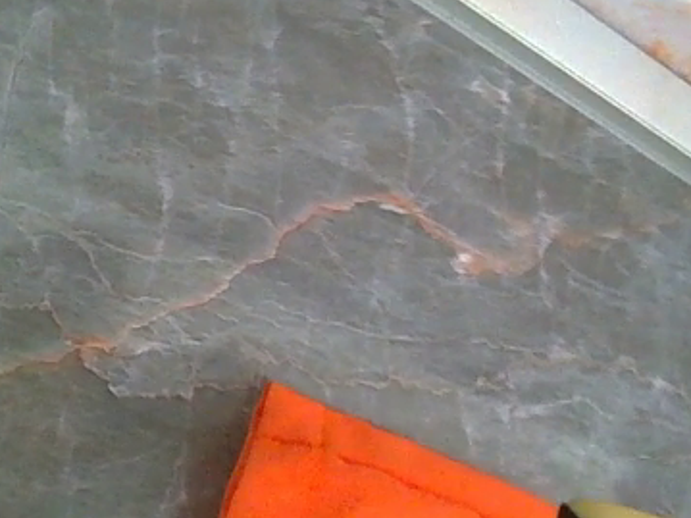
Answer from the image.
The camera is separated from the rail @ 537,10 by 212 millimetres.
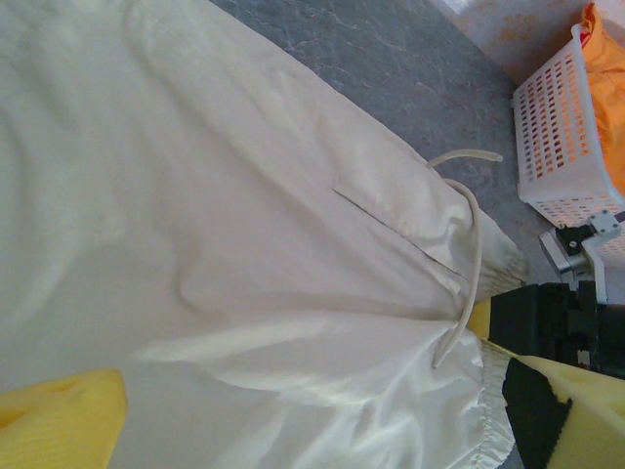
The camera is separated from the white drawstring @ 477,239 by 338 millimetres.
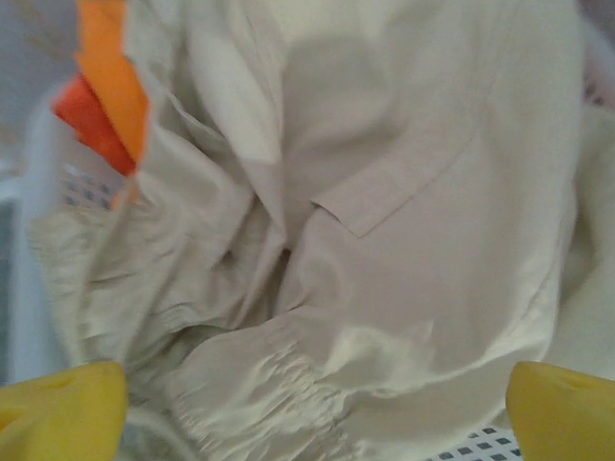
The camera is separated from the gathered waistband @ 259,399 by 137 millimetres.
